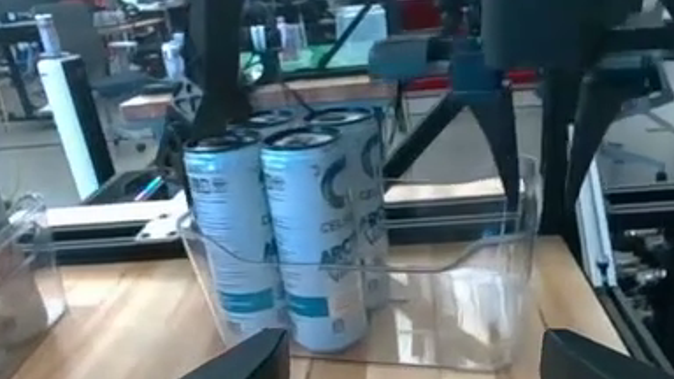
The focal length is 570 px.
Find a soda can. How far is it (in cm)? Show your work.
Position in the image: (222, 157)
Opposite edges: (207, 238), (271, 229)
Span in the image = √((271 − 207)² + (238 − 229)²) = 65 px
True span ≈ 4.4 cm
Depth = focal length × true span ÷ span in the image = 570 × 4.4 ÷ 65 = 38.6 cm
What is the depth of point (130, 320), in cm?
49.8
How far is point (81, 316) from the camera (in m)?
0.509
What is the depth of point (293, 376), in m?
0.402
